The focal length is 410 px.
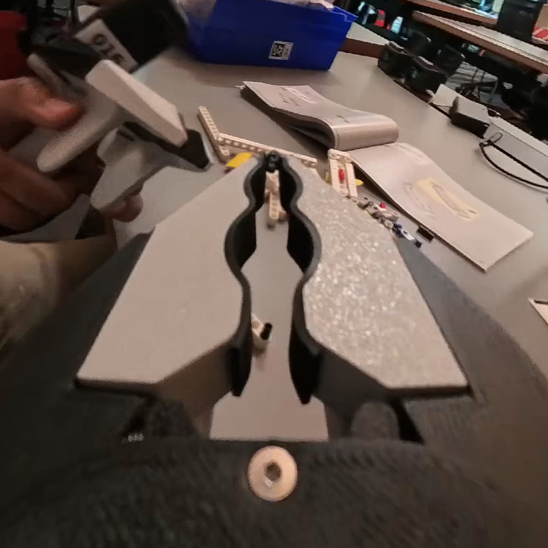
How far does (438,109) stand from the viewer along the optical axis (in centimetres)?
70.3

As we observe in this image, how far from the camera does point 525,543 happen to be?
0.169 feet

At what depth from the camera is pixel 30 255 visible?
34.8cm

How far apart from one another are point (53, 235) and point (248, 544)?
495 mm

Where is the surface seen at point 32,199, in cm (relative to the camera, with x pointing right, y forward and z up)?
(-12.9, 21.2, 4.2)

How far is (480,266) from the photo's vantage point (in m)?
0.349

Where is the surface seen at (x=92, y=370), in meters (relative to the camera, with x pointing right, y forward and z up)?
(-0.029, 0.070, -0.014)

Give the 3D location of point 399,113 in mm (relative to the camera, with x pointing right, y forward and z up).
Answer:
(204, 618, 266)

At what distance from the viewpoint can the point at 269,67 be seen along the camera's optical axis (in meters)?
0.613

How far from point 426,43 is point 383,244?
86.1 centimetres

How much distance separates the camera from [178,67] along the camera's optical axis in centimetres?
50.7

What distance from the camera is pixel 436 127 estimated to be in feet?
2.020

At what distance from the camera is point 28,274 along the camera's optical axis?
331 mm

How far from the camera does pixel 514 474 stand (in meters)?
0.060

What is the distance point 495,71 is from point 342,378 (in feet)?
7.690
